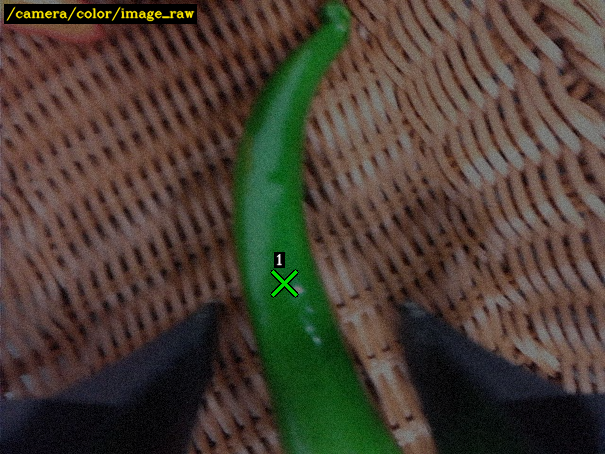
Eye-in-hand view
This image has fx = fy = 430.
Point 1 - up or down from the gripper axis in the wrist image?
Nudge it up.

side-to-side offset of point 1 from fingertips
Best guess: 0.007m to the left.

